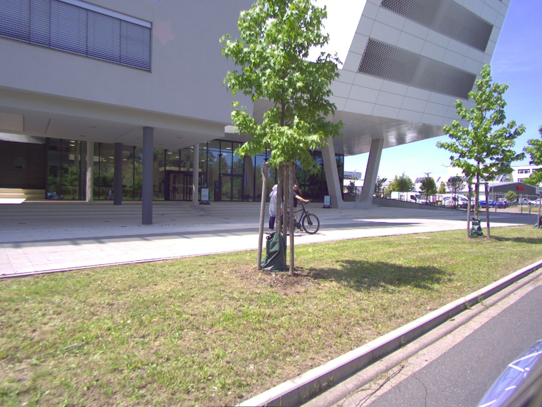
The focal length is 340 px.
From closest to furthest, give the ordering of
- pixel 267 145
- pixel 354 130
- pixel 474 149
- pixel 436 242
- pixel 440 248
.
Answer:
pixel 267 145 < pixel 440 248 < pixel 436 242 < pixel 474 149 < pixel 354 130

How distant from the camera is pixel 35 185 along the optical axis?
27386 millimetres

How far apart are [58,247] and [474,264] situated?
929 cm

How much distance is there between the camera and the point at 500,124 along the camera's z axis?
1165 cm

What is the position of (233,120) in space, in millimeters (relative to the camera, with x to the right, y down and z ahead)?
(-604, -1269, 5315)

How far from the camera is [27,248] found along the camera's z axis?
7.30 m

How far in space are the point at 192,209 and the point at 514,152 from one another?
53.8 feet

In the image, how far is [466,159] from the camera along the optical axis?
40.8ft

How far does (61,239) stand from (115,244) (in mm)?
1571

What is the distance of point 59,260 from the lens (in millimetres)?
6256

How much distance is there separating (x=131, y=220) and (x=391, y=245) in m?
11.9

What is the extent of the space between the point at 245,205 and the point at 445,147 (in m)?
14.7

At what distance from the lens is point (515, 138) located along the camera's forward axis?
11339 millimetres

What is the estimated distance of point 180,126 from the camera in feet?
50.2

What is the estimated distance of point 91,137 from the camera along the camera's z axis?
17.4m

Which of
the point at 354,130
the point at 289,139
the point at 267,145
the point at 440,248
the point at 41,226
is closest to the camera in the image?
the point at 289,139

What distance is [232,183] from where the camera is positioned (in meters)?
32.9

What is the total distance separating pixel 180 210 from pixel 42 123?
29.2ft

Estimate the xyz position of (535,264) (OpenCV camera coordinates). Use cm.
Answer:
(574, 127, 774)

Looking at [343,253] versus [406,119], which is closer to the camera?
[343,253]

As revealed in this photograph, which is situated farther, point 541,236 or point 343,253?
point 541,236

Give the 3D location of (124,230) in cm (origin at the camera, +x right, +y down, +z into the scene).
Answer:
(-527, 92, 1176)
